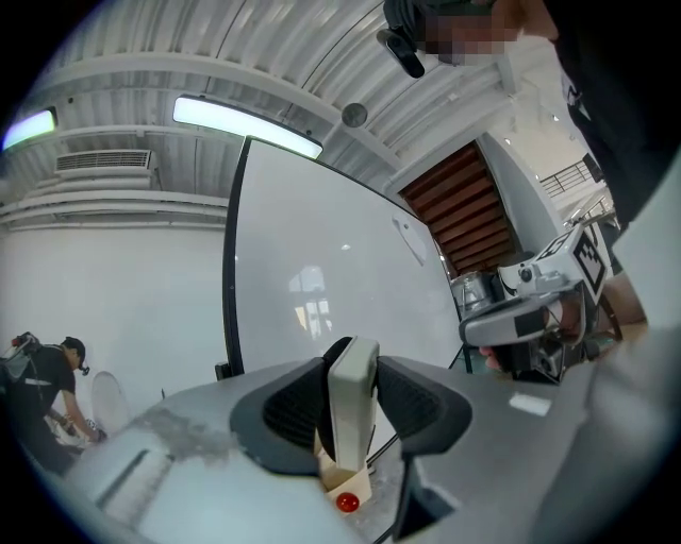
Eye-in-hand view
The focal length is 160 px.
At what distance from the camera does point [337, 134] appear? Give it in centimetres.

It's roughly 125 cm from the lens.

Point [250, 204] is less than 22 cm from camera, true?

No.

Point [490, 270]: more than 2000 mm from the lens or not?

Yes.

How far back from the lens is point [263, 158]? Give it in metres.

Its depth is about 0.34 m.

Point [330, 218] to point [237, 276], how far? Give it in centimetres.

About 29 cm.

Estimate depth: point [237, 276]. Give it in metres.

0.24 m from the camera.

